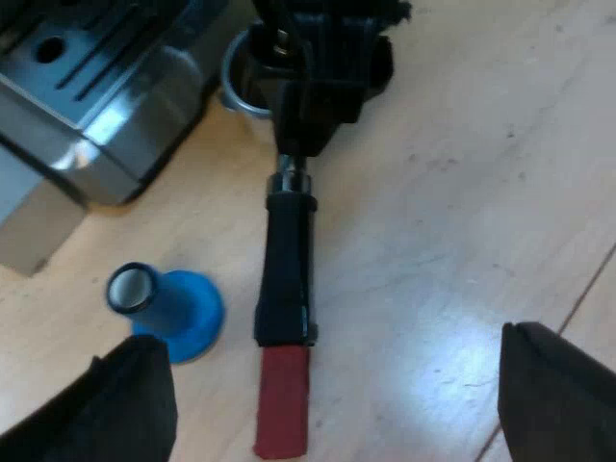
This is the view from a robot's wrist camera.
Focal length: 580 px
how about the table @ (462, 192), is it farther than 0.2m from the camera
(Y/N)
Y
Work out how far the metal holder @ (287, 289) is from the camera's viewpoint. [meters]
Around 0.278m.
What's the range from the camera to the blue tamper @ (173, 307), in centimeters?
Roughly 28.4cm.
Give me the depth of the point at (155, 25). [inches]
That's 13.1in.
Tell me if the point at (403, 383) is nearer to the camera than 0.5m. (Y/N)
Y
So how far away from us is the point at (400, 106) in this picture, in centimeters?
The depth is 35.7cm.
